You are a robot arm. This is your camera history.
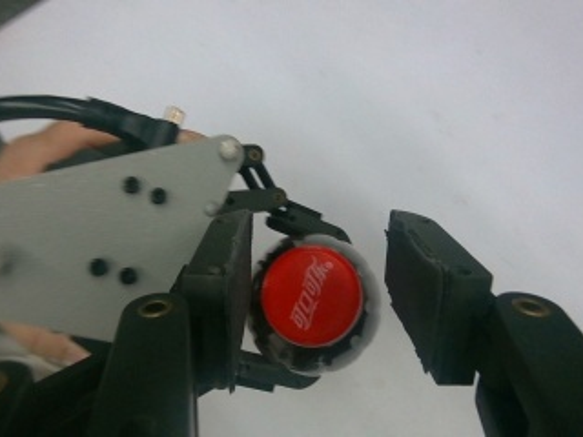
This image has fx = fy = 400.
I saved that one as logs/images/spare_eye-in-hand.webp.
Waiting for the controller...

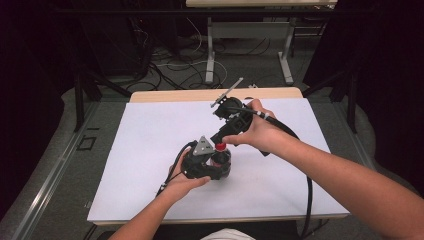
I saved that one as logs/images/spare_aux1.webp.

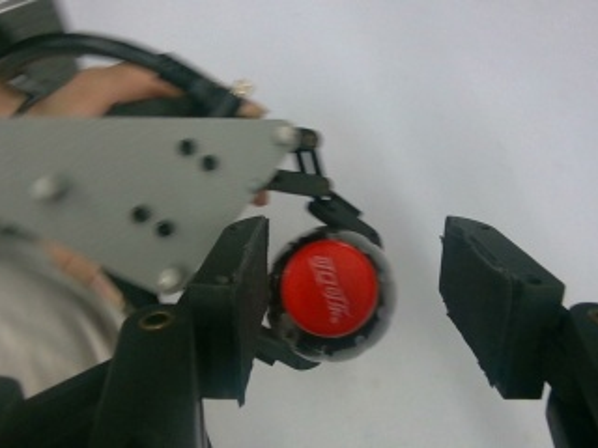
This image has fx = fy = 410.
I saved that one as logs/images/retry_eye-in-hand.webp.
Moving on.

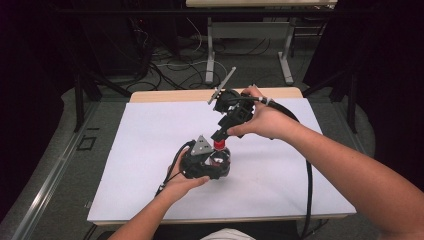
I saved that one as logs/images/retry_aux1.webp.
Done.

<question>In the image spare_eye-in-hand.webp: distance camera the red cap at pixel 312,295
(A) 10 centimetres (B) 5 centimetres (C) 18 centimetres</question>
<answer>A</answer>
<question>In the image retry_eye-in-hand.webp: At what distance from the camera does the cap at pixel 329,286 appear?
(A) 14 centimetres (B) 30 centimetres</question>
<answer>A</answer>
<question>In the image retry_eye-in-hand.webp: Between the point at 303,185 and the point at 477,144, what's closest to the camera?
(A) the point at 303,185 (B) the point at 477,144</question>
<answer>A</answer>
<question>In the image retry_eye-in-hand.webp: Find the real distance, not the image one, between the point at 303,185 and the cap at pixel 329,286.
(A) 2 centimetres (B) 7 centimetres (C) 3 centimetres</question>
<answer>B</answer>
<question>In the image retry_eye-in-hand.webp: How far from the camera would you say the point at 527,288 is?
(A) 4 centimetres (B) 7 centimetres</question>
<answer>B</answer>
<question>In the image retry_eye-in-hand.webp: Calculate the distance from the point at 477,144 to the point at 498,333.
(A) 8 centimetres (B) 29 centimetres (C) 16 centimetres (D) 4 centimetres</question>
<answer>B</answer>
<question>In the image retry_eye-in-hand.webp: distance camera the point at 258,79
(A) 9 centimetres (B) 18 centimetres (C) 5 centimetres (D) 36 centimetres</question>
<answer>D</answer>
